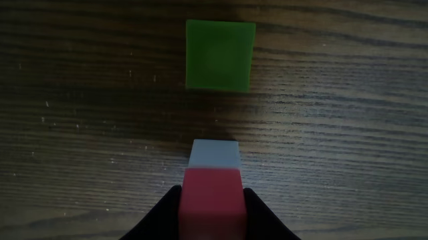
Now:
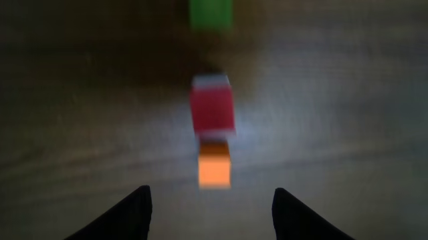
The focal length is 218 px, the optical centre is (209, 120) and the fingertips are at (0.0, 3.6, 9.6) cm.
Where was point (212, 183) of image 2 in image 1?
out of view
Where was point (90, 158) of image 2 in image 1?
[56, 220]
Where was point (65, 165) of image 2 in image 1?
[26, 226]
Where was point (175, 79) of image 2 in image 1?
[173, 139]
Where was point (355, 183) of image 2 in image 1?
out of view
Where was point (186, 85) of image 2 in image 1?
[188, 146]
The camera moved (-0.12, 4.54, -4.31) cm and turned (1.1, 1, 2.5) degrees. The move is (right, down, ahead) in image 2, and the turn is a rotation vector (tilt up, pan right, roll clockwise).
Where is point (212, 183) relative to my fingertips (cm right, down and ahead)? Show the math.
Match in image 1: out of view, so can't triangulate
Depth ≈ 16.8 cm
Right of the camera = (x - centre x) × depth / focal length = (212 - 209) × 16.8 / 218 = 0.2 cm
Down from the camera = (y - centre y) × depth / focal length = (183 - 120) × 16.8 / 218 = 4.9 cm
From the fingertips = (right, down, depth) - fingertips = (0.2, 4.9, 16.8) - (0.0, 3.6, 9.6) = (0.2, 1.3, 7.2) cm
Between the fingers? no
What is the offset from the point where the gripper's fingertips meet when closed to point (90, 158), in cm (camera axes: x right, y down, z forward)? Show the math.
Match in image 1: (56, 220)
Lens distortion: small
Without the rotation = (56, 220) rotated by (-1.1, -1, -2.5) degrees = (53, 233)
Parallax in y = 233 - 158 = 75 px
Pixels from centre = 233 - 120 = 113 px
Depth = (focal length × move down - pixels from centre × move ahead) / parallax = (218 × 4.54 - 113 × (-4.31)) / 75 = (989.72 - (-487.03)) / 75 = 1476.75 / 75 = 19.7 cm
Right of the camera = (x - centre x) × depth / focal length = (90 - 209) × 19.7 / 218 = -10.8 cm
Down from the camera = (y - centre y) × depth / focal length = (158 - 120) × 19.7 / 218 = 3.4 cm
From the fingertips = (right, down, depth) - fingertips = (-10.8, 3.4, 19.7) - (0.0, 3.6, 9.6) = (-10.8, -0.2, 10.1) cm
Between the fingers? no
